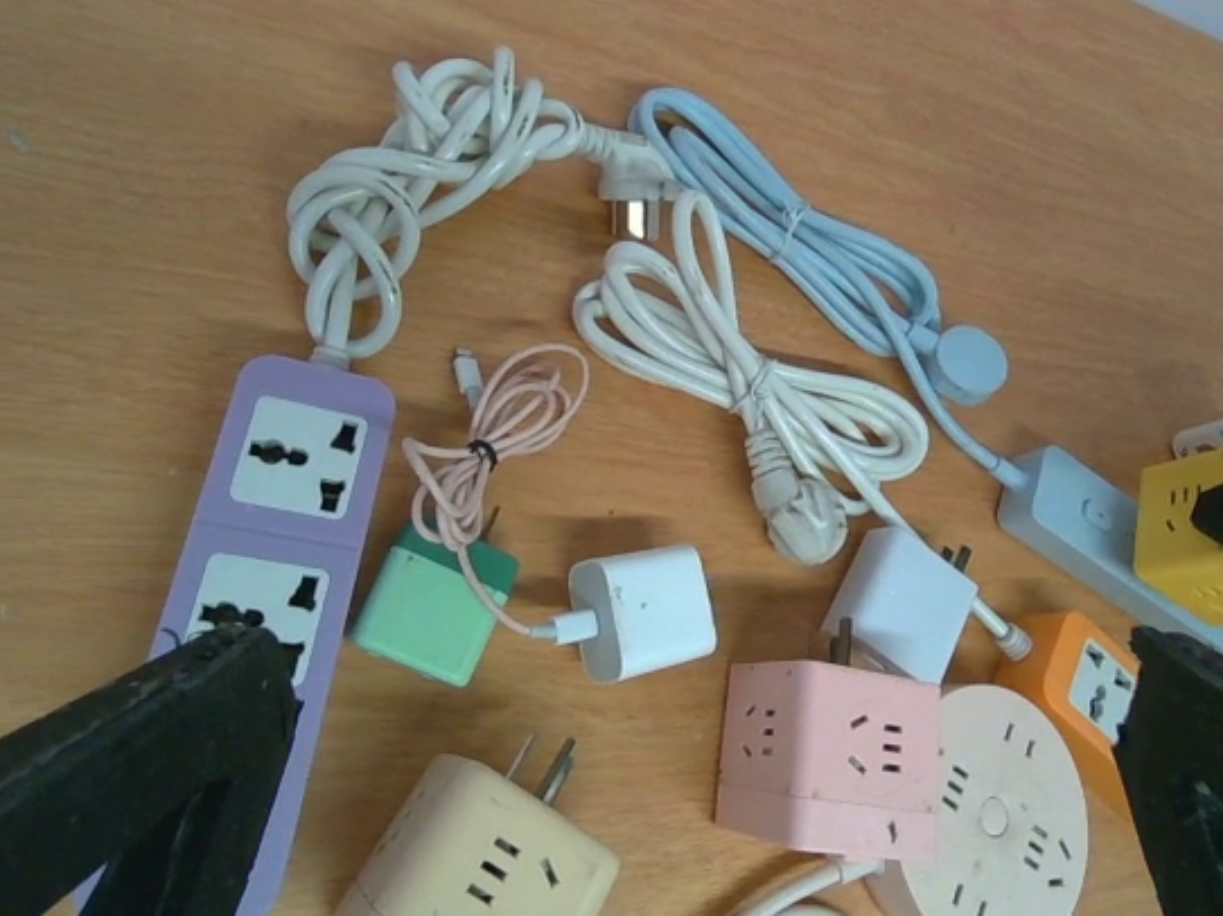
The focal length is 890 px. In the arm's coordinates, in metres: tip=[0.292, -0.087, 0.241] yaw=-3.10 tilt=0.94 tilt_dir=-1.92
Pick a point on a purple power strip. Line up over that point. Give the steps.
Purple power strip: pixel (287, 497)
Spot straight below the gripper: (371, 709)
Offset right in the picture ≈ -0.038 m
Offset up in the picture ≈ 0.060 m
Picture right, in the arm's axes = (cos(yaw), sin(yaw)) = (cos(-3.10), sin(-3.10)) = (-0.999, -0.042)
Picture up, in the arm's axes = (-sin(yaw), cos(yaw)) = (0.042, -0.999)
Move = offset right · picture right + offset up · picture up = -0.038 · (-0.999, -0.042) + 0.060 · (0.042, -0.999) = (0.040, -0.058) m
Goal = tip + move = (0.292, -0.087) + (0.040, -0.058) = (0.332, -0.145) m
Distance to move = √(0.040² + (-0.058)²) = 0.070 m
Lined up already (within 0.02 m)? 0.070 ≥ 0.02, so no
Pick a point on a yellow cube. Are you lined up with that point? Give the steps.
Yellow cube: pixel (1194, 571)
Spot straight below the gripper: (371, 709)
Offset right in the picture ≈ 0.318 m
Offset up in the picture ≈ 0.061 m
Picture right, in the arm's axes = (cos(yaw), sin(yaw)) = (cos(-3.10), sin(-3.10)) = (-0.999, -0.042)
Picture up, in the arm's axes = (-sin(yaw), cos(yaw)) = (0.042, -0.999)
Move = offset right · picture right + offset up · picture up = 0.318 · (-0.999, -0.042) + 0.061 · (0.042, -0.999) = (-0.315, -0.074) m
Goal = tip + move = (0.292, -0.087) + (-0.315, -0.074) = (-0.023, -0.161) m
Distance to move = √((-0.315)² + (-0.074)²) = 0.324 m
Lined up (within 0.02 m)? 0.324 ≥ 0.02, so no
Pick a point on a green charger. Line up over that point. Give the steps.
Green charger: pixel (423, 621)
Spot straight below the gripper: (371, 709)
Offset right in the picture ≈ 0.008 m
Offset up in the picture ≈ 0.027 m
Picture right, in the arm's axes = (cos(yaw), sin(yaw)) = (cos(-3.10), sin(-3.10)) = (-0.999, -0.042)
Picture up, in the arm's axes = (-sin(yaw), cos(yaw)) = (0.042, -0.999)
Move = offset right · picture right + offset up · picture up = 0.008 · (-0.999, -0.042) + 0.027 · (0.042, -0.999) = (-0.007, -0.027) m
Goal = tip + move = (0.292, -0.087) + (-0.007, -0.027) = (0.285, -0.114) m
Distance to move = √((-0.007)² + (-0.027)²) = 0.028 m
Lined up already (within 0.02 m)? 0.028 ≥ 0.02, so no
